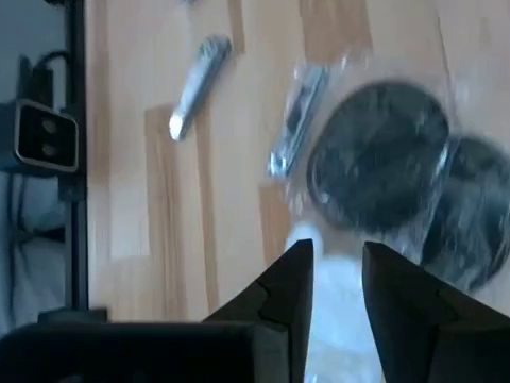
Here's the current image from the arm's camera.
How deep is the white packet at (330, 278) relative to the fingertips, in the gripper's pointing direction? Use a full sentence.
The axial distance from the jaws to the white packet at (330, 278) is 2.5 inches.
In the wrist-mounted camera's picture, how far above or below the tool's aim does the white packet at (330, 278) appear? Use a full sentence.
Aligning the fingers with the white packet at (330, 278), as seen in the wrist camera, takes a vertical move of 2.1 inches down.
